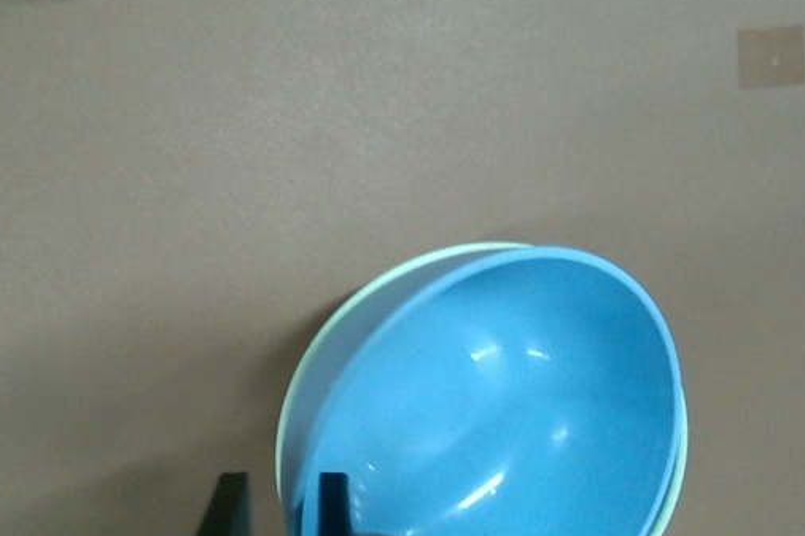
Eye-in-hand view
Operator: What lateral offset do the fingertips have to make up to be aligned with the blue bowl at (508, 427) in cm?
Robot: right: 8 cm
